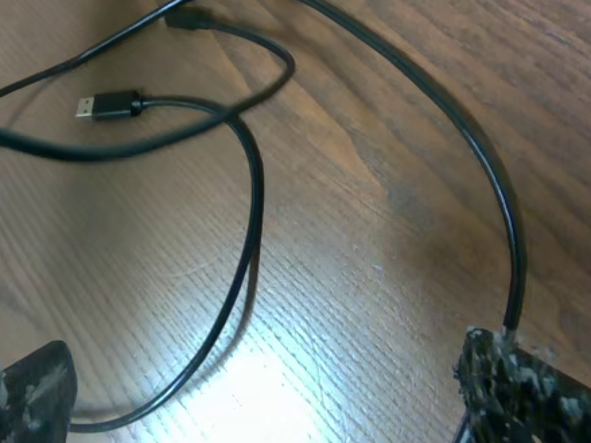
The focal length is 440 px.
- What's the z-distance of point [384, 375] from the camera? Tell me briefly.
- It's roughly 19.0 cm from the lens.
- Please tell me the depth of point [435, 315] as seen from the camera. Tell me briefly.
- About 18.8 cm.
- Between point [431, 26] and point [384, 375], what's the distance? Tell me briefly.
- Estimated: 15.7 cm.
- What is the distance between the camera and point [20, 296]? Tell me briefly.
- I'd estimate 25.6 cm.
- How far into the scene is point [251, 412], counting from the camera? Tell me briefly.
- Depth: 20.5 cm.
- What's the straight distance from point [20, 296] over to point [435, 315]? Tell me briefly.
- Approximately 23.9 cm.
